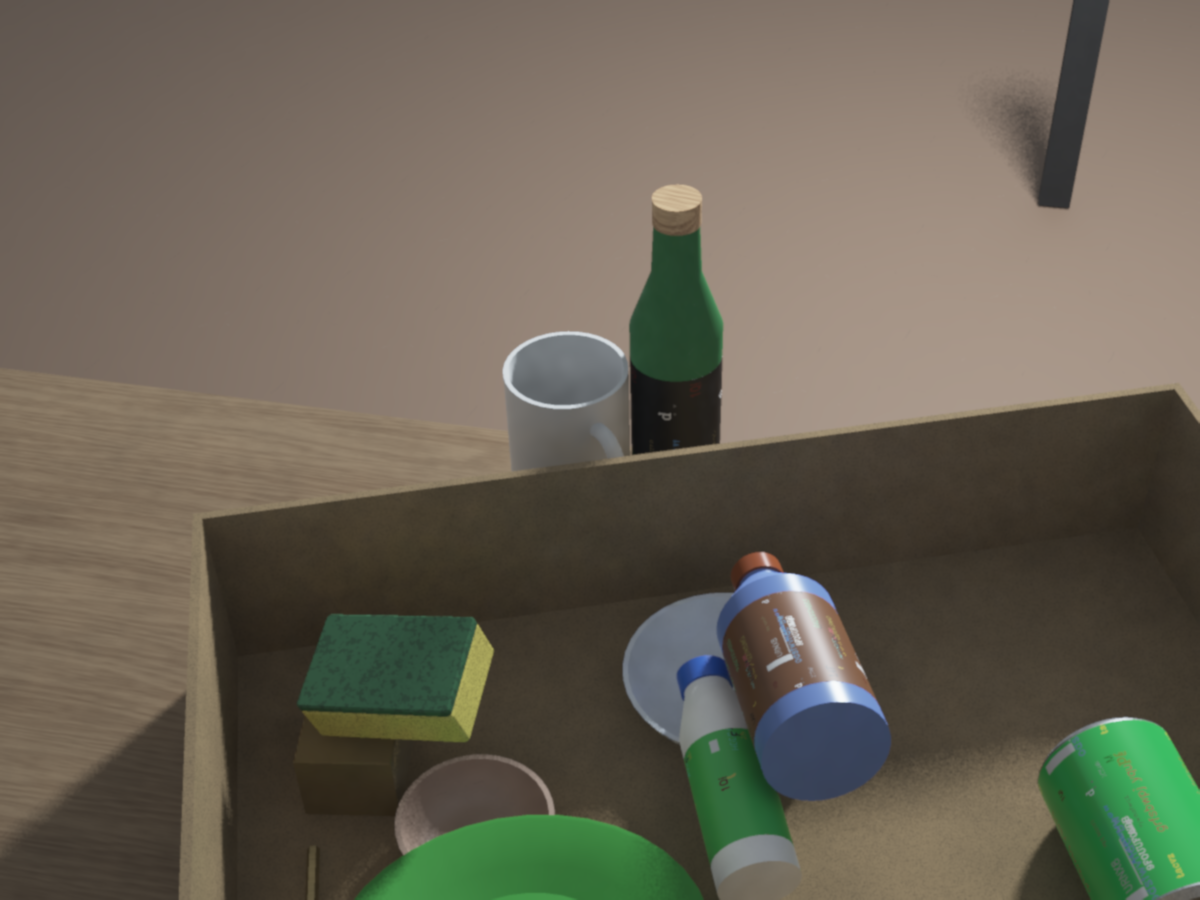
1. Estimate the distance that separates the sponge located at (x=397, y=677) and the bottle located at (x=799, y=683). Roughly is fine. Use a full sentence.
The estimated distance from the bottle located at (x=799, y=683) to the sponge located at (x=397, y=677) is 21 centimeters.
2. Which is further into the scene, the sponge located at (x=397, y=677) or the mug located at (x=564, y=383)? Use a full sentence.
Given the sponge located at (x=397, y=677) and the mug located at (x=564, y=383), the farther one from the lens is the mug.
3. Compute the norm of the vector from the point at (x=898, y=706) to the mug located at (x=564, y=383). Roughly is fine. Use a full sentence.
Measured point to point, the point at (x=898, y=706) and the mug located at (x=564, y=383) are 31 centimeters apart.
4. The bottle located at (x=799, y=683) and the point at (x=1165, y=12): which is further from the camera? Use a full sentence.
Comparing how far the bottle located at (x=799, y=683) and the point at (x=1165, y=12) are from the camera, the farther is the point at (x=1165, y=12).
